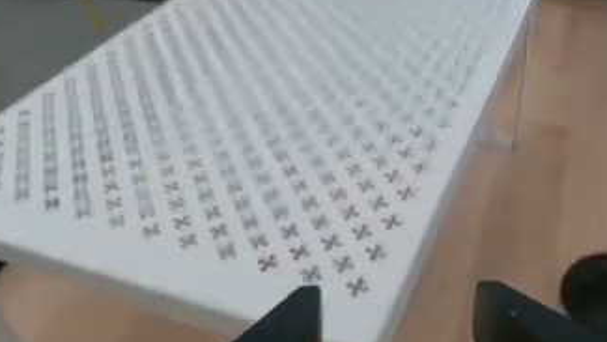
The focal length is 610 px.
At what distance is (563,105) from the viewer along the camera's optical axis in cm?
50.2

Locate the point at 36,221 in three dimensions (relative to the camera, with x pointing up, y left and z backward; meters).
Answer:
(-0.019, 0.100, -0.233)

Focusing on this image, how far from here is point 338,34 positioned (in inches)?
13.19

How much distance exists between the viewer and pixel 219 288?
195 mm

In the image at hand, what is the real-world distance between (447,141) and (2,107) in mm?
2461

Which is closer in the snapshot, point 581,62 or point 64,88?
point 64,88

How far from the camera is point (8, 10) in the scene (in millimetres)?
3198

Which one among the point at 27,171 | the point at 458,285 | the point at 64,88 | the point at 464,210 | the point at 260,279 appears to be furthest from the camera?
the point at 464,210

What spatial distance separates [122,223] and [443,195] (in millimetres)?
119

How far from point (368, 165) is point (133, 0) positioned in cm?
309.1

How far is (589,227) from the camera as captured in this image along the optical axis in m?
0.387

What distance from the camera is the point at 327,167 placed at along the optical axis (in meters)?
0.240

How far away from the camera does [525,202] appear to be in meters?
0.414

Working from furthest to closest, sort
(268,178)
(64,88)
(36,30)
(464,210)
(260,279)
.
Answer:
1. (36,30)
2. (464,210)
3. (64,88)
4. (268,178)
5. (260,279)

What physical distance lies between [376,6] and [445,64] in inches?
3.28

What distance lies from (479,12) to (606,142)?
0.189 m

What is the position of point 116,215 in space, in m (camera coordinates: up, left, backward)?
(-0.017, 0.070, -0.231)

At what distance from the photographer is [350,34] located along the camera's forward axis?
33.4 cm

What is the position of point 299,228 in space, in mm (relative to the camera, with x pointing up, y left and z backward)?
(-21, 1, -214)

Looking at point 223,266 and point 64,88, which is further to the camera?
point 64,88

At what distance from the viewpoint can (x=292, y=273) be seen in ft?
0.645

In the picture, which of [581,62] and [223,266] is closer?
[223,266]

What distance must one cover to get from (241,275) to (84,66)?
18.9 cm
